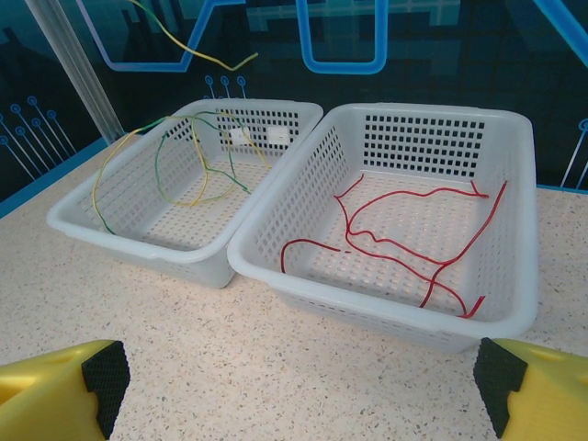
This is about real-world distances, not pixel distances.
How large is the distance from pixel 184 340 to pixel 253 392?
0.106m

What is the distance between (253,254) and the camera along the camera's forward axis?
36.6cm

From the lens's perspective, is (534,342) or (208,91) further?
(208,91)

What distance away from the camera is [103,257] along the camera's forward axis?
1.736ft

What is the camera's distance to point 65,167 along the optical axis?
80.4cm

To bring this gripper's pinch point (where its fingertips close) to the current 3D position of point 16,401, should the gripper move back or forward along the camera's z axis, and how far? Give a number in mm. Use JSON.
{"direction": "back", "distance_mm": 30}

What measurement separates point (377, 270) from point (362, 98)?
28.3 centimetres

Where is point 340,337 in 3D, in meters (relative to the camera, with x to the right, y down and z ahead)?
(0.047, 0.119, 0.377)

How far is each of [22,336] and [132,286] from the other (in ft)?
0.456

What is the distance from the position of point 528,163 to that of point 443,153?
0.150m

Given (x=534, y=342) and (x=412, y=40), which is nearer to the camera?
(x=534, y=342)

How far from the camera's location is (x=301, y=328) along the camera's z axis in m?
0.393

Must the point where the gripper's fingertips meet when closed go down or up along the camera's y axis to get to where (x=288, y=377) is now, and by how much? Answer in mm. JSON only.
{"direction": "down", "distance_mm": 116}

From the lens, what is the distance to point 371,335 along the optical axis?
374mm

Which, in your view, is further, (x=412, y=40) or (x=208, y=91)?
(x=208, y=91)

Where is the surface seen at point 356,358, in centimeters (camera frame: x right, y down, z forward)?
(6.1, 13.4, 35.8)

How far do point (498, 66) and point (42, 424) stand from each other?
1.790ft

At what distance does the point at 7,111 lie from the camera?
27.45 inches

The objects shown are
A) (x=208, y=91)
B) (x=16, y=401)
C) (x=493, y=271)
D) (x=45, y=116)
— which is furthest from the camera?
(x=45, y=116)

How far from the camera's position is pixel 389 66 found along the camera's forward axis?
51.1 cm

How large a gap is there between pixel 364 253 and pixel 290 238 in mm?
96

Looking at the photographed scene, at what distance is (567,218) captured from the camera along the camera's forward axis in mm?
452

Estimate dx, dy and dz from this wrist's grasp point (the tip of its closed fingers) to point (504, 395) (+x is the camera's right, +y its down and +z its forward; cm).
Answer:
(4.7, 0.5, -1.1)

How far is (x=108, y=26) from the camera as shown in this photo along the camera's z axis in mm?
693

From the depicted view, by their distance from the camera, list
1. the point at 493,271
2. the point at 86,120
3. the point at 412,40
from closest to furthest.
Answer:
the point at 493,271, the point at 412,40, the point at 86,120

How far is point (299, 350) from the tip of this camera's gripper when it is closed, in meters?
0.297

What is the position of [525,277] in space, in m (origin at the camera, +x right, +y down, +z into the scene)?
(0.178, 0.041, 0.276)
